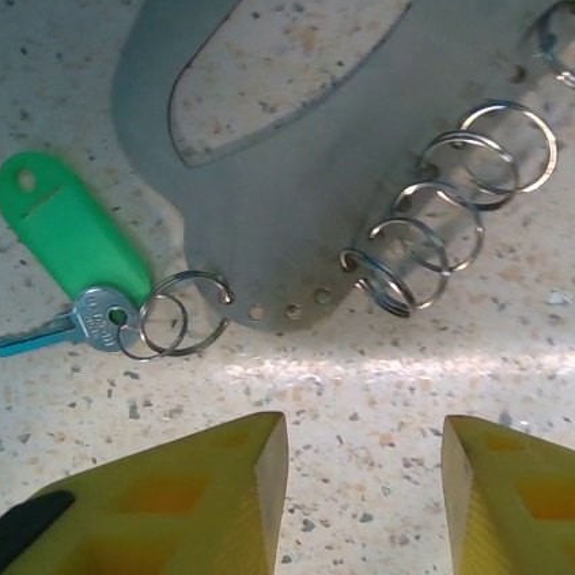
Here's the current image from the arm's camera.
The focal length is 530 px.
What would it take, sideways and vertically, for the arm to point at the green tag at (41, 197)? left by 8.0 cm and up by 2.5 cm
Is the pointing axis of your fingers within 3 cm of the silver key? no
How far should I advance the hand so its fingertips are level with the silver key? 4.4 cm
